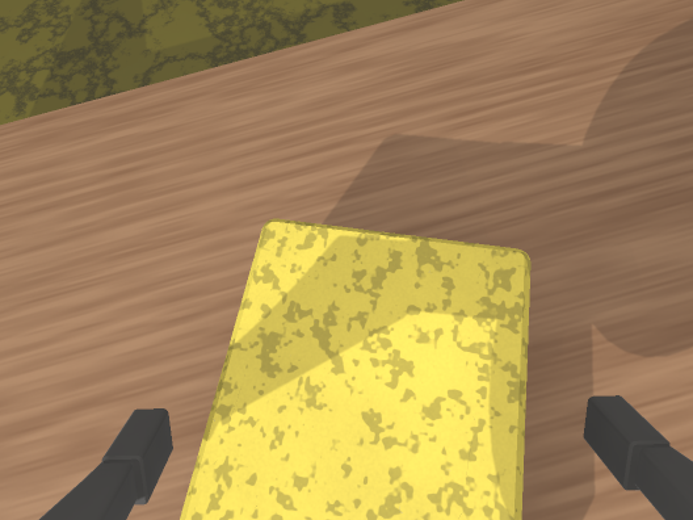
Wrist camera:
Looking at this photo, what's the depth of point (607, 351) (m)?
0.15m

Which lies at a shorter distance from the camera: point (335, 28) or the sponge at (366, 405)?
The sponge at (366, 405)

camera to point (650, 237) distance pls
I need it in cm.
16cm

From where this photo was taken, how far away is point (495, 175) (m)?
0.18m

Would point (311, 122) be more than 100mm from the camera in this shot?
Yes

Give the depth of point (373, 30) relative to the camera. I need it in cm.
21cm

